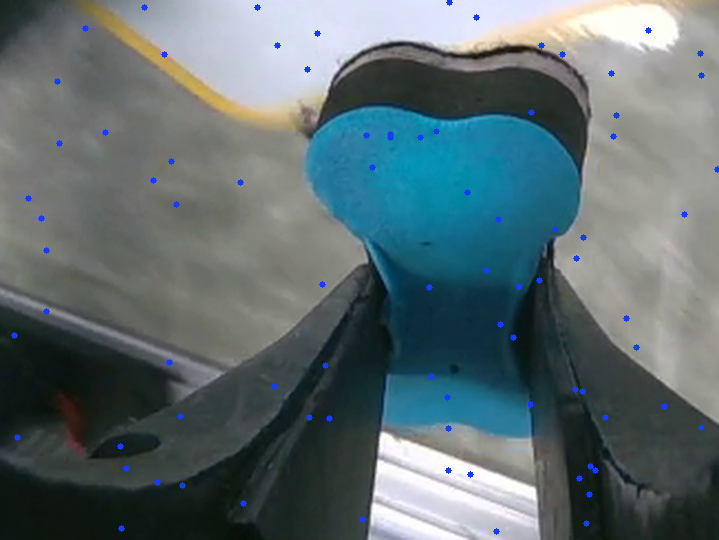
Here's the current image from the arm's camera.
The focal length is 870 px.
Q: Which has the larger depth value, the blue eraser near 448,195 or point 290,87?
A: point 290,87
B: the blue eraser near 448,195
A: A
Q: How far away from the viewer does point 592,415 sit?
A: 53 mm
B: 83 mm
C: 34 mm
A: B
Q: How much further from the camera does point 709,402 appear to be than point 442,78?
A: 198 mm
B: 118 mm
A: A
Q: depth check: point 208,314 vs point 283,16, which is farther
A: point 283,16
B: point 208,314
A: B
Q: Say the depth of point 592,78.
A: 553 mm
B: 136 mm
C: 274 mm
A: C
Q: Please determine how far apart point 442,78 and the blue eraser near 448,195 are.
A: 16 mm.
